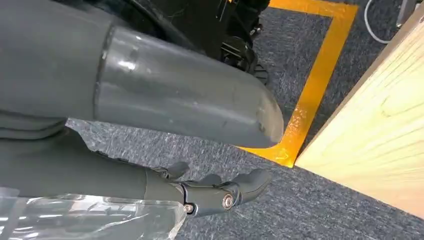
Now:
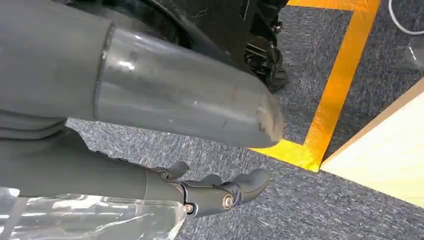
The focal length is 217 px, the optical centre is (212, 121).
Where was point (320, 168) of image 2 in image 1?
[294, 164]
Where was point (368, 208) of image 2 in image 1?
[335, 201]
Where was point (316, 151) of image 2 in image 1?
[291, 148]
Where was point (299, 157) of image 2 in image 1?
[276, 154]
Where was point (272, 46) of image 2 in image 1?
[247, 47]
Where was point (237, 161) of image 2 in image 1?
[218, 156]
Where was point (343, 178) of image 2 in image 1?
[315, 174]
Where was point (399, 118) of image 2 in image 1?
[345, 115]
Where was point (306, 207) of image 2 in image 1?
[280, 200]
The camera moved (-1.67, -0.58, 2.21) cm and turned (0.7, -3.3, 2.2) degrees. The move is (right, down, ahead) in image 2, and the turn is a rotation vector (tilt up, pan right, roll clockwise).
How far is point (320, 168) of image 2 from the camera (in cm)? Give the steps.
Match in image 1: (294, 164)
Lens distortion: small
Without the rotation = (294, 164) rotated by (-0.7, 3.3, -2.2) degrees = (311, 164)
Parallax in x = 311 - 320 = -9 px, too small to triangulate
Depth by eye: about 61.2 cm
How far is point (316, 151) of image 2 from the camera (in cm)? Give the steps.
Match in image 1: (291, 148)
Lens distortion: small
Without the rotation = (291, 148) rotated by (-0.7, 3.3, -2.2) degrees = (307, 148)
Parallax in x = 307 - 316 = -9 px, too small to triangulate
Depth by eye: about 62.7 cm
